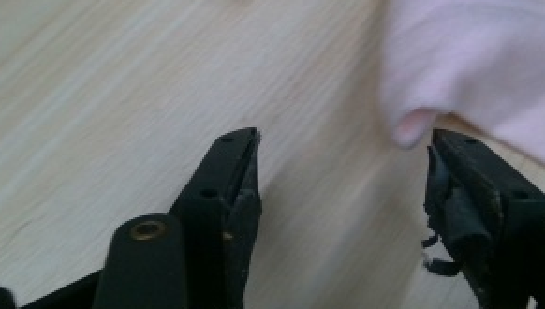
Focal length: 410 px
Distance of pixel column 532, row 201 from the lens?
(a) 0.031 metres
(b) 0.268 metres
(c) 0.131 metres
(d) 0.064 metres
d
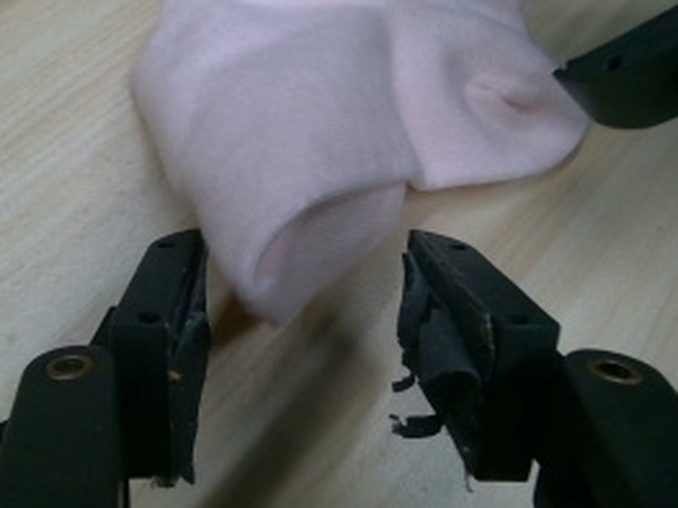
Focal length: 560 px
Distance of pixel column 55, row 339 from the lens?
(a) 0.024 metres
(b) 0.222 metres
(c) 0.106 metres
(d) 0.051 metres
c
